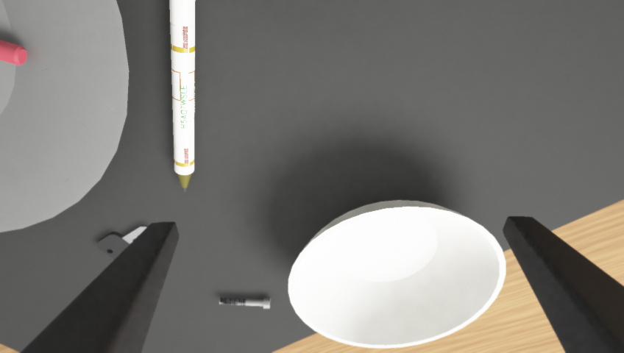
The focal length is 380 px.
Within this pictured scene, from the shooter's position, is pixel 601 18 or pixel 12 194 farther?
pixel 12 194

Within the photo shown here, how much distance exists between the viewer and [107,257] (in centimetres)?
25.4

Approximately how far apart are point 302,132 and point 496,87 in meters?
0.099

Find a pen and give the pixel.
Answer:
(183, 86)

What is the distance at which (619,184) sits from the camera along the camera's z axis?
22.1 cm

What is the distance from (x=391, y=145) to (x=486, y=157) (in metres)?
0.054

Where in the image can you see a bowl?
(396, 275)

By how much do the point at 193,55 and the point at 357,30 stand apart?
7.5cm

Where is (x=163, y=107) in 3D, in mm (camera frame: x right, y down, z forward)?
(-75, -35, 192)

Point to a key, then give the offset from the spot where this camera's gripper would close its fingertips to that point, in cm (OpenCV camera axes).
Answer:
[118, 241], offset (-13.3, 2.5, 12.0)

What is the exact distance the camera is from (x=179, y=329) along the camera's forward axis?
11.88 inches

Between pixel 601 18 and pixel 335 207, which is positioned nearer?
pixel 601 18

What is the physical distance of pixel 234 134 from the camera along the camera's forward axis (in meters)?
0.201

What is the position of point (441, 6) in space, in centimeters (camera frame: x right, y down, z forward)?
(5.6, -7.4, 16.5)

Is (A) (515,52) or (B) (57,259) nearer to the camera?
(A) (515,52)

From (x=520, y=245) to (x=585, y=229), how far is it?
17.6 centimetres

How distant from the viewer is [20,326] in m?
0.299

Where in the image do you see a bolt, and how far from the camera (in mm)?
(246,301), 274 mm

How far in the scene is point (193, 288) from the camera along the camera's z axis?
273mm

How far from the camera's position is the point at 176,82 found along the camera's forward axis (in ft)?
0.571

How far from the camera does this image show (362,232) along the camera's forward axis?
237mm
